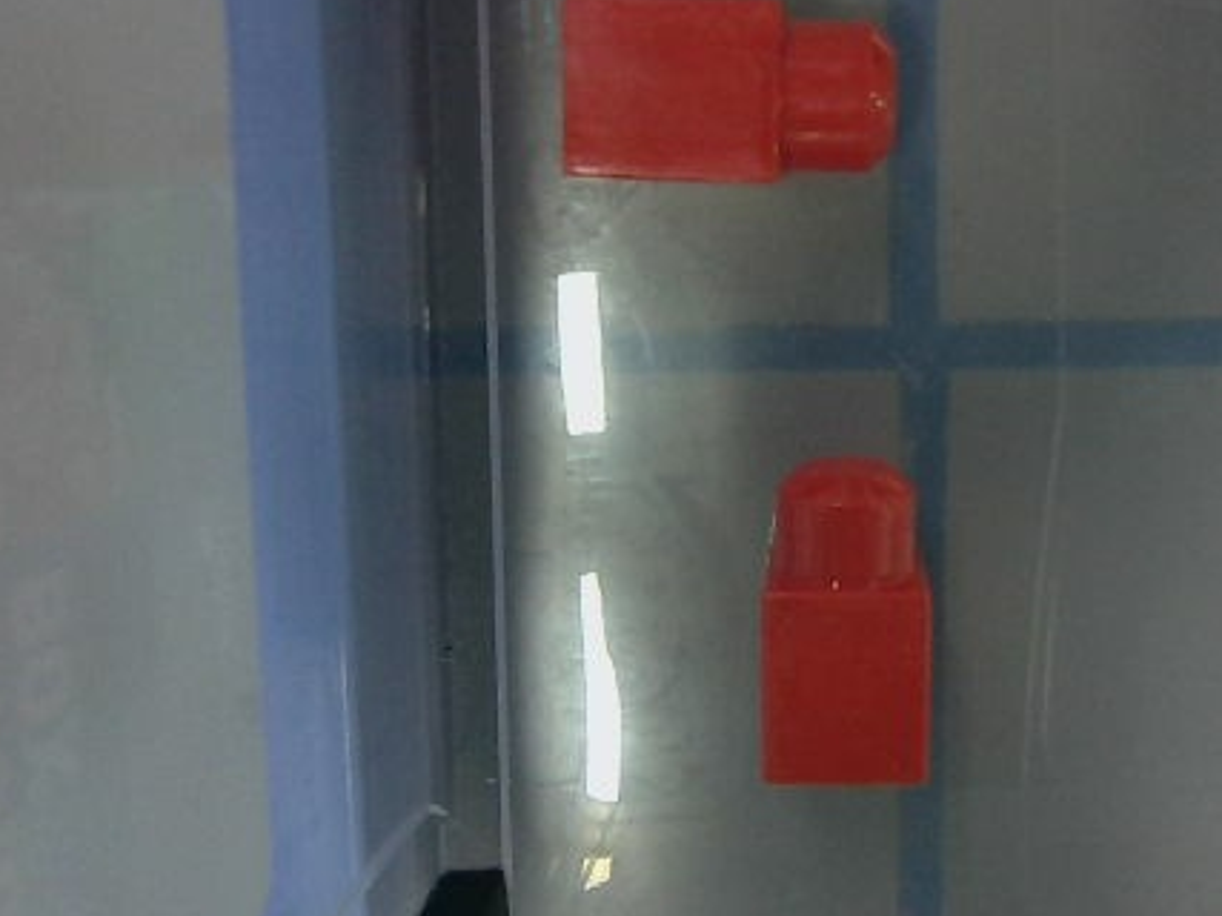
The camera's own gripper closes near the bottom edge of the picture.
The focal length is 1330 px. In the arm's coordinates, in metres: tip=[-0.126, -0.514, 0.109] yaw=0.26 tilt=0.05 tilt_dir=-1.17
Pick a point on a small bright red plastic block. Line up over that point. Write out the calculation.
Small bright red plastic block: pixel (848, 628)
Going straight down, the gripper lands at: (871, 660)
Offset right in the picture ≈ -0.004 m
Offset up in the picture ≈ 0.005 m
Picture right, in the arm's axes = (cos(yaw), sin(yaw)) = (cos(0.26), sin(0.26)) = (0.966, 0.257)
Picture up, in the arm's axes = (-sin(yaw), cos(yaw)) = (-0.257, 0.966)
Move = offset right · picture right + offset up · picture up = -0.004 · (0.966, 0.257) + 0.005 · (-0.257, 0.966) = (-0.005, 0.004) m
Goal = tip + move = (-0.126, -0.514) + (-0.005, 0.004) = (-0.131, -0.510) m
Length of the move = √((-0.005)² + 0.004²) = 0.006 m
Lined up to begin with (within 0.02 m)? 0.006 < 0.02, so yes
